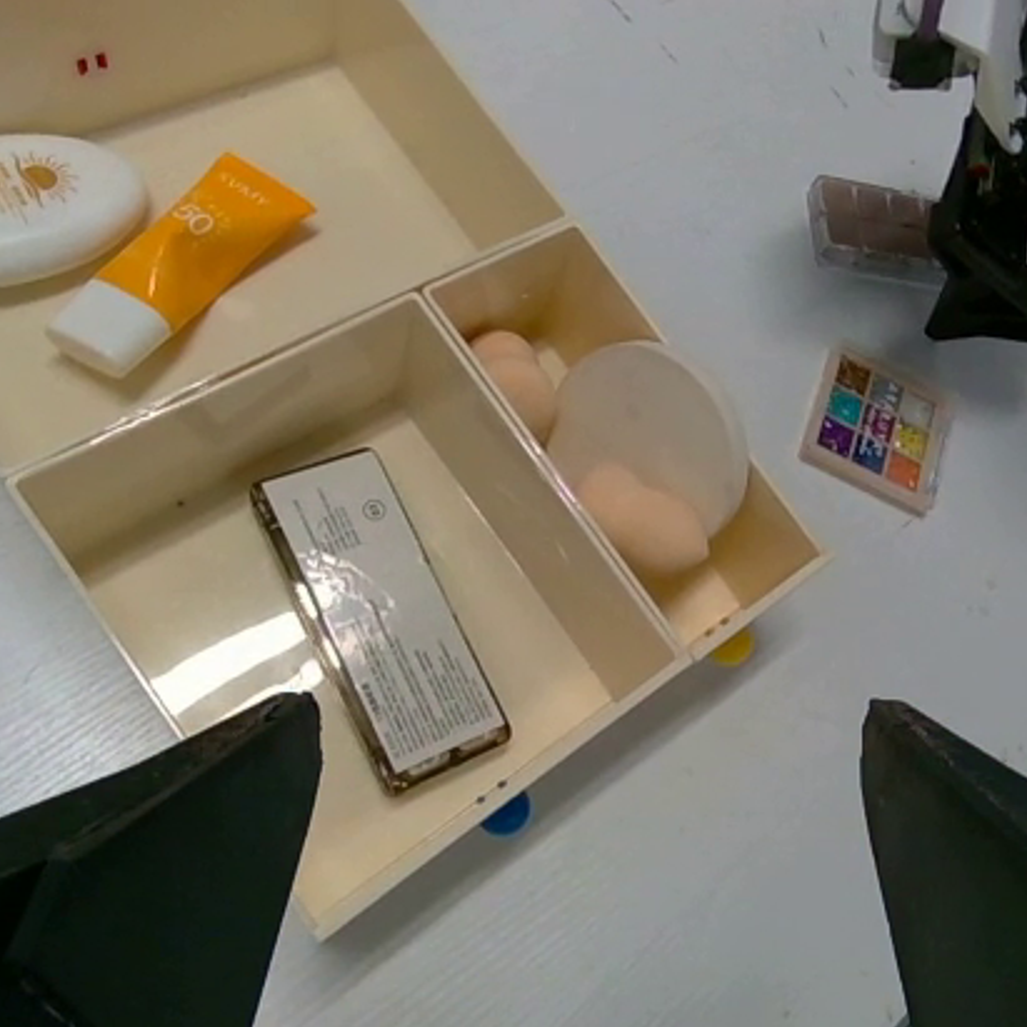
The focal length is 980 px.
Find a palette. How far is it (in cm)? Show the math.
Location: (880, 423)
Endpoints: (815, 405), (941, 454)
Size in pixels = sqrt((941 - 815)**2 + (454 - 405)**2) = 135 px
True size ~ 7.0 cm
Depth = focal length * true size / size in pixels = 980 * 7.0 / 135 = 50.8 cm
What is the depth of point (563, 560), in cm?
37.0
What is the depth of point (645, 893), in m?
0.383
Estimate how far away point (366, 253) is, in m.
0.428
